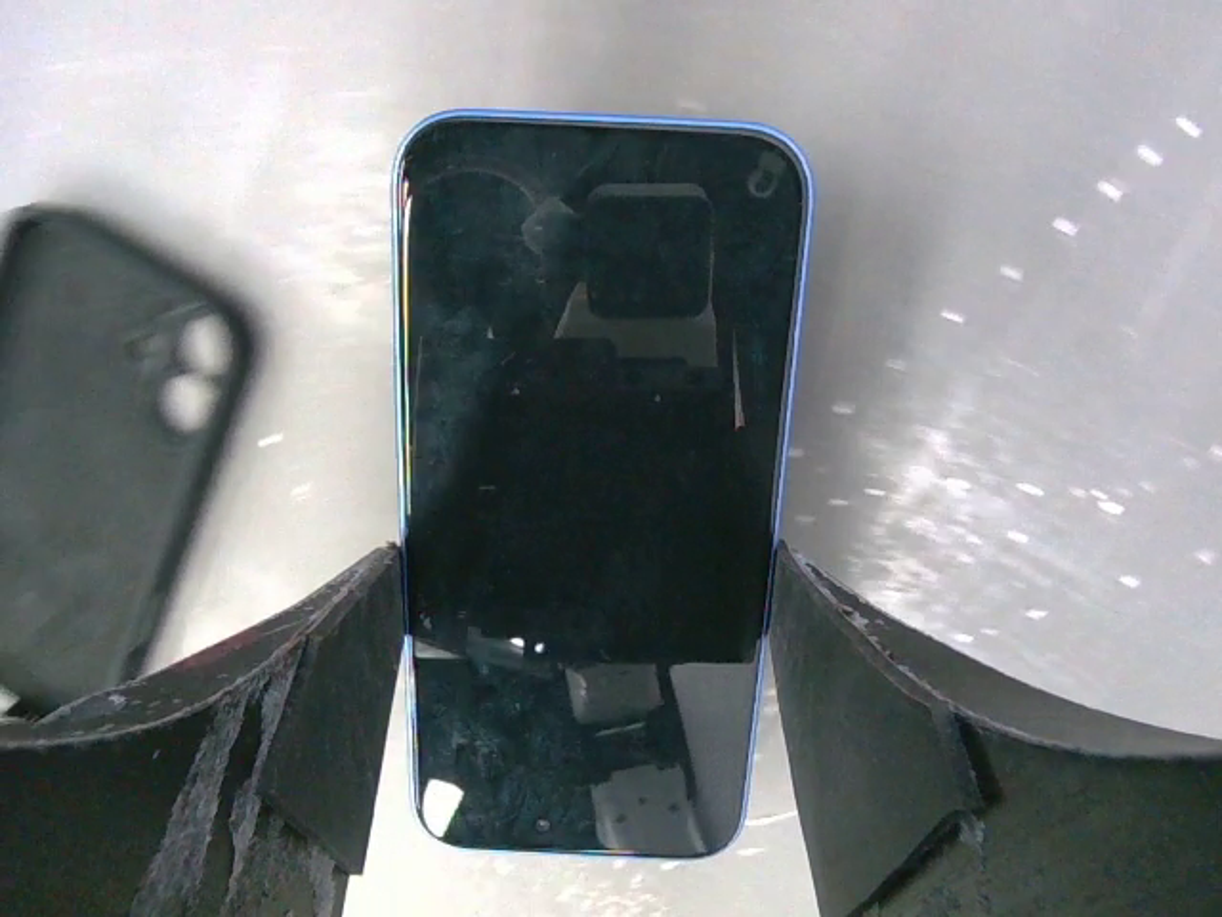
For the phone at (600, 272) versus the soft-looking black case at (104, 486) in the camera frame, the vertical direction is up.
Left/right direction to push the phone to the soft-looking black case at (104, 486): left.
the soft-looking black case at (104, 486) is the destination; in depth from the camera, the phone goes farther
